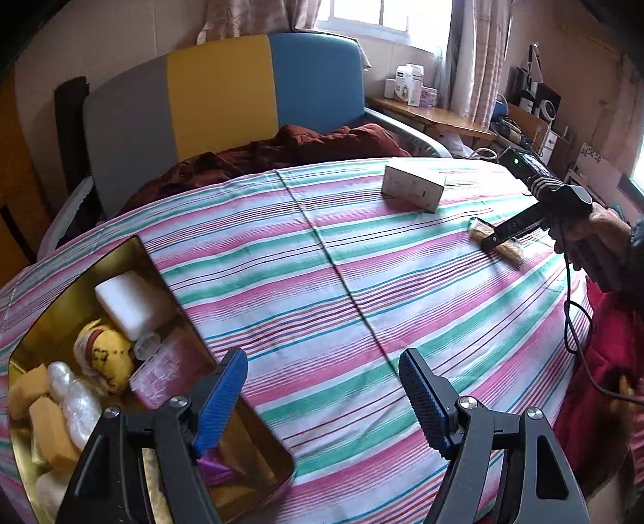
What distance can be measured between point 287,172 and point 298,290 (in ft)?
0.89

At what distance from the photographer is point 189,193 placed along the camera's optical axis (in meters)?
0.39

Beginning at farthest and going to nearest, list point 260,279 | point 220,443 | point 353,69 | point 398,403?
point 353,69 > point 260,279 > point 398,403 > point 220,443

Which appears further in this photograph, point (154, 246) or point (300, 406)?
point (154, 246)

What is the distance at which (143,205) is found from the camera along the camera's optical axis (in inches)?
20.01

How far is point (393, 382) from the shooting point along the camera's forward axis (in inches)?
7.05

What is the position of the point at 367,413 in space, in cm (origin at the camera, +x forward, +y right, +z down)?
(16.1, 3.4, 11.2)

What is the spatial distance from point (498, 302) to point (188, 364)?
32.1cm

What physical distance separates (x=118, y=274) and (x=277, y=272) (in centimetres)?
19.5

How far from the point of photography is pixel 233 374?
0.10 metres

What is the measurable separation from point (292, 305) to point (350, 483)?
162 mm

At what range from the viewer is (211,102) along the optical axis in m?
0.69

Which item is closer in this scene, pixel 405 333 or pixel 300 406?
pixel 300 406

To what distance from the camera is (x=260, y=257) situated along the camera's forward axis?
0.27 meters

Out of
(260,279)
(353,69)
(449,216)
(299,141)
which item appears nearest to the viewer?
(260,279)

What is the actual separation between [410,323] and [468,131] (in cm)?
111.7

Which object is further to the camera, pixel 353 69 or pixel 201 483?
pixel 353 69

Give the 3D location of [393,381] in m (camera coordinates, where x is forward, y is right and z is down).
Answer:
(0.180, 0.058, 0.094)

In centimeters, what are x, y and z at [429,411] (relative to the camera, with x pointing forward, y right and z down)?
(7.3, 3.9, 5.3)

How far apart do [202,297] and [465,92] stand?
1743mm

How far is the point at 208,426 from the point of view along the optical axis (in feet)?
0.21

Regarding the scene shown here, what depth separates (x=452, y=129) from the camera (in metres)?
0.87

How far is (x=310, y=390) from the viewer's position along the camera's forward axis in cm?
17.4
